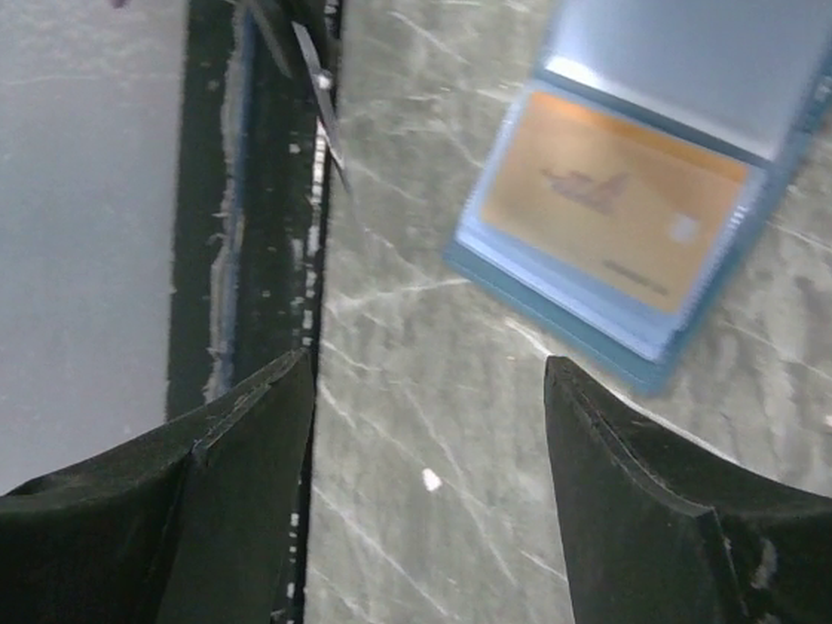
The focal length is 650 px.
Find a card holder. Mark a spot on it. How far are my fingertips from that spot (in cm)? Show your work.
Where the fingertips would meet: pixel (423, 372), depth ≈ 14.9 cm
Card holder: pixel (706, 37), depth ≈ 21.5 cm
Ahead = object depth - fingertip depth = 21.5 - 14.9 = 6.6 cm
Right of the fingertips ≈ 9.2 cm
Down from the fingertips ≈ -10.3 cm
Distance = sqrt(ahead^2 + right^2 + down^2) = sqrt(6.6^2 + 9.2^2 + (-10.3)^2) = 15.3 cm
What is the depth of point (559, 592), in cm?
25.2
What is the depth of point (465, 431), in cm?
27.6
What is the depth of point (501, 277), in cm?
25.7
